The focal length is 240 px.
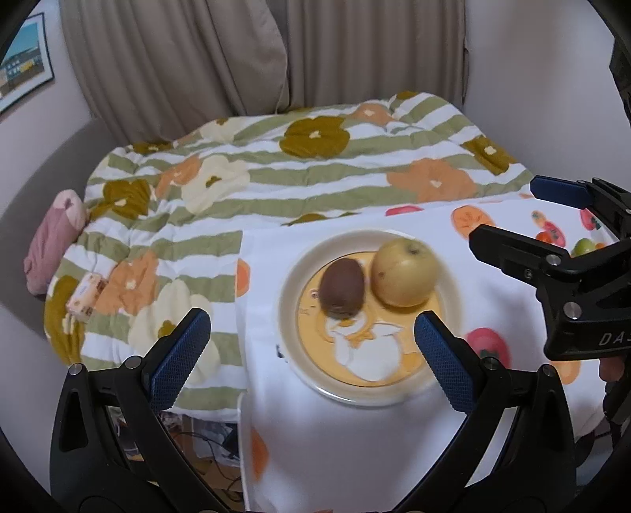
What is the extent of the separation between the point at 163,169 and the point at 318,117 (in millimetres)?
692

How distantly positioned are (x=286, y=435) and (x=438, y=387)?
0.509ft

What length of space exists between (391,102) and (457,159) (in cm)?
56.7

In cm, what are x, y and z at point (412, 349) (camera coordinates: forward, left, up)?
(21.3, -10.0, -10.8)

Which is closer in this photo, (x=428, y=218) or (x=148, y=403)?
(x=148, y=403)

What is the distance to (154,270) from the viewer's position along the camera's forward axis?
566 mm

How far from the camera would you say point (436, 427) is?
15.9 cm

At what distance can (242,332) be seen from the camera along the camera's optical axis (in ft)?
0.814

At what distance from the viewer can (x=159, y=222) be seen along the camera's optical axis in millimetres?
677

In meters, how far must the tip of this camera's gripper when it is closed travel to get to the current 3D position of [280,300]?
0.117

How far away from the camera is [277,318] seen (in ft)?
0.739

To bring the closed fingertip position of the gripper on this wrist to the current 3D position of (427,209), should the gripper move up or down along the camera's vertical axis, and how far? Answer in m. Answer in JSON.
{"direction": "up", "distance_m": 0.086}

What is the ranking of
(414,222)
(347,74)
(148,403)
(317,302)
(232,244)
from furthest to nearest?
(347,74)
(232,244)
(414,222)
(317,302)
(148,403)

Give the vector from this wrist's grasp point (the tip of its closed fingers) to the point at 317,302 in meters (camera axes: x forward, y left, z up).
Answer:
(0.130, -0.005, -0.031)

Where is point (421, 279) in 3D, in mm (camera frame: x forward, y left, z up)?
(208, -101, -34)

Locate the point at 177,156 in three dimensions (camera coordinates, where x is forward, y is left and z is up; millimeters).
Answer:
(952, 631, 397)

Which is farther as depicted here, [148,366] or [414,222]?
[414,222]

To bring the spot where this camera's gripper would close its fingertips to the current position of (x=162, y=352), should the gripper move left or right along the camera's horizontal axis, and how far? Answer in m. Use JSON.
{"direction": "left", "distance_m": 0.055}

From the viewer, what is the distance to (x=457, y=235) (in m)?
0.302

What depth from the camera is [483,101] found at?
2.961 ft

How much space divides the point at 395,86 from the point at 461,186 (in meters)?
0.838

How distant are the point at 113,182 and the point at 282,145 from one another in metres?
0.741

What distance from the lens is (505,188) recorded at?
590 millimetres

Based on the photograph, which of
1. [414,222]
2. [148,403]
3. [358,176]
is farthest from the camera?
[358,176]

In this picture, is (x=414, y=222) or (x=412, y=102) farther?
(x=412, y=102)

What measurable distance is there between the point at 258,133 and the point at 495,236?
1.023 metres

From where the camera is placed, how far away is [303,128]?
87.1 cm
